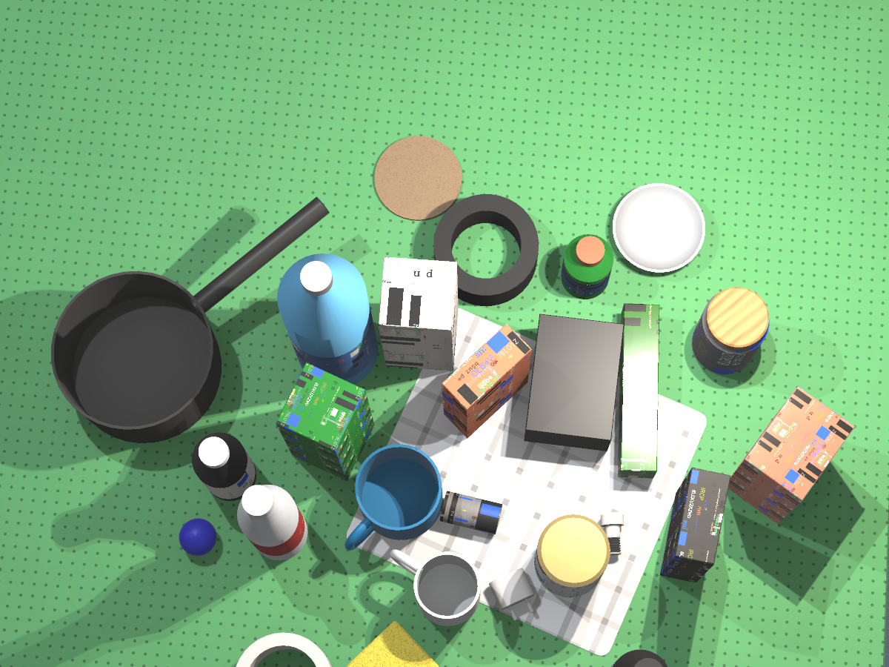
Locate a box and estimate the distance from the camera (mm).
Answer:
(574, 382), 2133 mm

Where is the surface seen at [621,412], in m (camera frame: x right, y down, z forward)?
(0.188, 0.084, 2.146)

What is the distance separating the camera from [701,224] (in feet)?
7.259

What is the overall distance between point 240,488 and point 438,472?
0.210m

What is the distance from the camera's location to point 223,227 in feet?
7.372

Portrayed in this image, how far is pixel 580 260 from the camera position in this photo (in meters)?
2.125

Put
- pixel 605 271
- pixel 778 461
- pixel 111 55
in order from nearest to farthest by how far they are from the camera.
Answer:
pixel 778 461, pixel 605 271, pixel 111 55

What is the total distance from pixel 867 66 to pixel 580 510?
601 mm

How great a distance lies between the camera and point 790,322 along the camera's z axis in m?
2.213

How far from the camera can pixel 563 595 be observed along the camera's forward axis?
212.8cm

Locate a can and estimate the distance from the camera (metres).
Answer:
(571,555), 2.047 metres

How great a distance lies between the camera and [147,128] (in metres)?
2.275

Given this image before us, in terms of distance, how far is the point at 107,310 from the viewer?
222.3cm

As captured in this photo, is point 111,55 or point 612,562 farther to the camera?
point 111,55

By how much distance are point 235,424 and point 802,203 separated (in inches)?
26.36

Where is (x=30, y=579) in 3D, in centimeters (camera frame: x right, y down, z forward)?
(-44.2, 26.2, 216.0)

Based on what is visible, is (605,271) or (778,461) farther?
(605,271)

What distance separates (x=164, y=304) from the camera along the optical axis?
7.295ft

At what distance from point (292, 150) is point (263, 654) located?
0.561 meters
